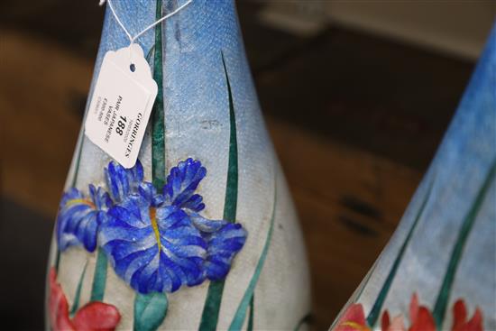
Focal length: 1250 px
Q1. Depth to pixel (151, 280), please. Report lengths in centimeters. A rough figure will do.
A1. 49 cm

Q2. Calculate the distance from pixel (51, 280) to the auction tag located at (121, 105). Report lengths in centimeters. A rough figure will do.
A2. 9 cm

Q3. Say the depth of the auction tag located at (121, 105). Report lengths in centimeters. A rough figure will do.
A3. 48 cm

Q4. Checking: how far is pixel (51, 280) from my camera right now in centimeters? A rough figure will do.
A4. 52 cm

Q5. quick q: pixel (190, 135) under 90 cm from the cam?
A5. yes

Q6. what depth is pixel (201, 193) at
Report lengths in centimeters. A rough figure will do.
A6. 49 cm

